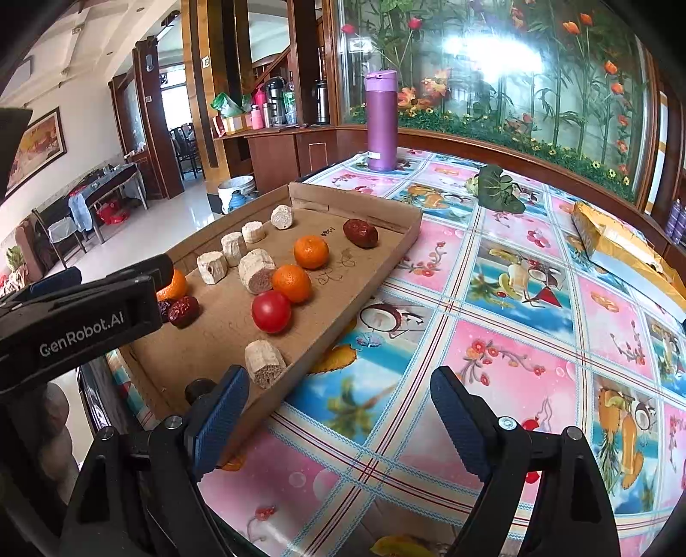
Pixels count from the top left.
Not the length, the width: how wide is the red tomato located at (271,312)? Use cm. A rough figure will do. About 3 cm across.
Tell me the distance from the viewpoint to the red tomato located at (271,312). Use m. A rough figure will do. Roughly 0.18 m from the viewpoint.
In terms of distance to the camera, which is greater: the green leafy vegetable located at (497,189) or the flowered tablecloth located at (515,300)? The green leafy vegetable, I'd say.
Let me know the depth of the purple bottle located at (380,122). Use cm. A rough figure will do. The depth is 43 cm.
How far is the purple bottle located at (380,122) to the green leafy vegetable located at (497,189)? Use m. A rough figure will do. About 0.25 m, straight-line.
